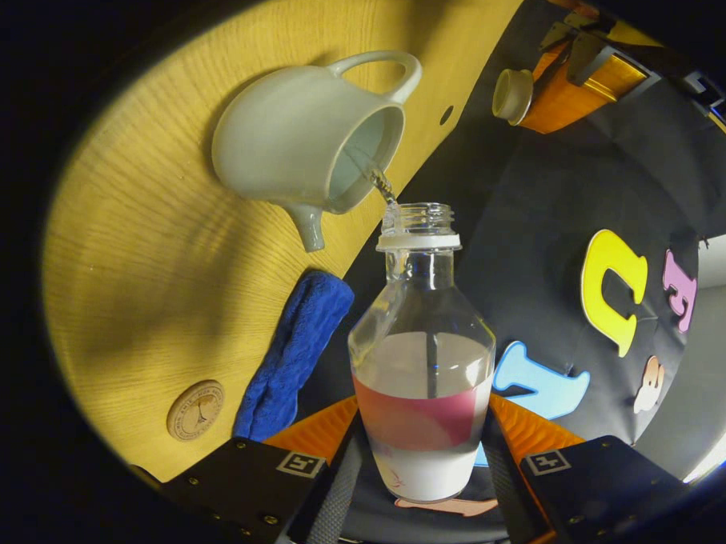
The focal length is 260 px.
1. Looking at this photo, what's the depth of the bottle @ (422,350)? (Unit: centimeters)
8.1 cm
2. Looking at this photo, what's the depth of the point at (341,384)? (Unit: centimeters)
37.5 cm
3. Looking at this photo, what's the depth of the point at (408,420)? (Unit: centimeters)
8.1 cm
